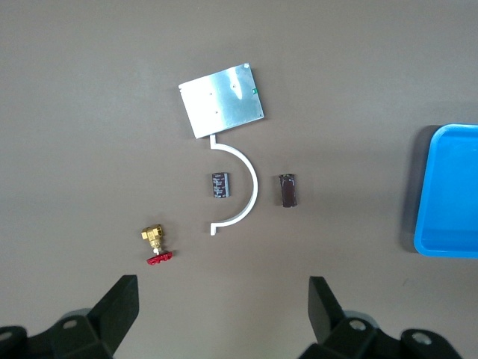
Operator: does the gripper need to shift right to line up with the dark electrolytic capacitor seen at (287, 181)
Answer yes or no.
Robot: yes
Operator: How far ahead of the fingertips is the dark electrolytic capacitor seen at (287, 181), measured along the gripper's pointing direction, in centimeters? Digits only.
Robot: 39.0
